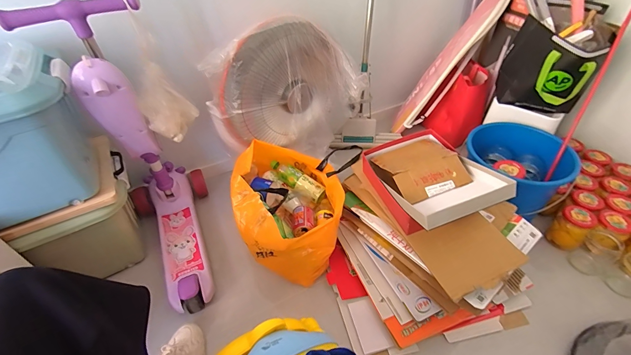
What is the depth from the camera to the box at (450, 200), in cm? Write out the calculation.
Edge pixels: (396, 222), (511, 178)
True span across the line of sight ≈ 32.4 cm
Apparent span = √((511 − 396)² + (222 − 178)²) = 123 px
Focal length ≈ 310 px
Distance from the camera = focal length × true span ÷ apparent span = 310 × 32.4 ÷ 123 = 81.7 cm
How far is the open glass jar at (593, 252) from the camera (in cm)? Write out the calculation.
Edge pixels: (614, 235), (579, 272)
True span across the line of sight ≈ 14.7 cm
Apparent span = √((614 − 579)² + (272 − 235)²) = 51 px
Distance from the camera = focal length × true span ÷ apparent span = 310 × 14.7 ÷ 51 = 89.4 cm
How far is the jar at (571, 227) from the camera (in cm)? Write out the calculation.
Edge pixels: (585, 208), (556, 247)
True span across the line of sight ≈ 14.7 cm
Apparent span = √((585 − 556)² + (247 − 208)²) = 49 px
Distance from the camera = focal length × true span ÷ apparent span = 310 × 14.7 ÷ 49 = 93.0 cm
